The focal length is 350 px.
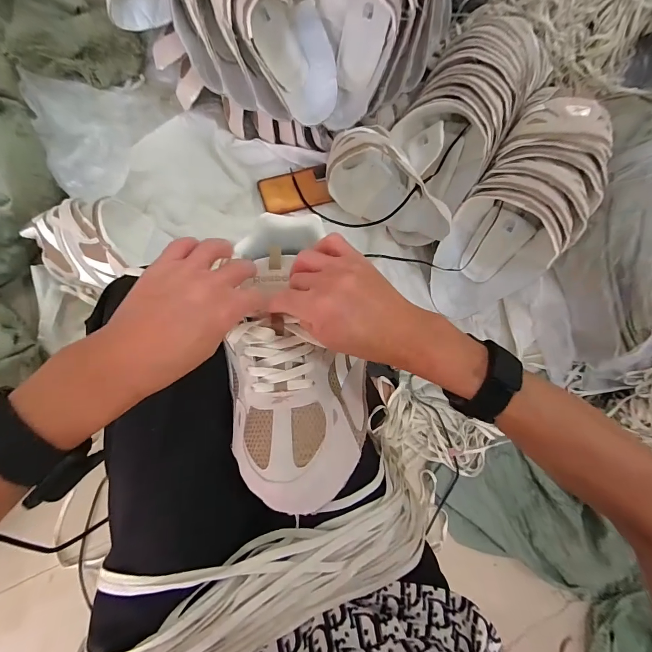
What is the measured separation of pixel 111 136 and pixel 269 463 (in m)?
0.622

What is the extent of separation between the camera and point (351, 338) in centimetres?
24.8

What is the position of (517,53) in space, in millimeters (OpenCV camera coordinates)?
(338, -482, 624)

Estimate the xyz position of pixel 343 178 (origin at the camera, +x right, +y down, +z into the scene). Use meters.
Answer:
(0.034, -0.296, 0.709)

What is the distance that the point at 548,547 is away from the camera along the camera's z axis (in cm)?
70.0

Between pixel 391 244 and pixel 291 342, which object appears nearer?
pixel 291 342

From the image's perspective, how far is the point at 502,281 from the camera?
68.8 centimetres

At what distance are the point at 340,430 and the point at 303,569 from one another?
0.120 meters

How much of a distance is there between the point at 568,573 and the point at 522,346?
0.442 meters

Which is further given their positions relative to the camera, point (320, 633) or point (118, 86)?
point (118, 86)

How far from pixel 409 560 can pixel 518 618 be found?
61.7 centimetres

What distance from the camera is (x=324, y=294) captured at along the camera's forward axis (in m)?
0.245

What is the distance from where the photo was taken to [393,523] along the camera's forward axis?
0.324 meters

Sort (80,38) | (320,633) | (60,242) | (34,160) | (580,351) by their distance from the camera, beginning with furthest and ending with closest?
(580,351)
(80,38)
(34,160)
(60,242)
(320,633)

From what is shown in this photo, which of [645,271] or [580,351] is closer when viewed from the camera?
[645,271]

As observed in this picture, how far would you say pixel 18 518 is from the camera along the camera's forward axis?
1.831 ft

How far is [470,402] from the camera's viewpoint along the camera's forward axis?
0.254 m

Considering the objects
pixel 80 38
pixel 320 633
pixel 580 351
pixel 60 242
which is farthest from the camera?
pixel 580 351

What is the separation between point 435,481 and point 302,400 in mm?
515

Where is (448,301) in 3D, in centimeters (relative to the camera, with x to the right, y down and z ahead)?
(25.7, -5.2, 74.1)

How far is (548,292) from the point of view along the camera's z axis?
2.421 feet

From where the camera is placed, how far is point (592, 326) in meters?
0.709

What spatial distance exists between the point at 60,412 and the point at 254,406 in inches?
5.61
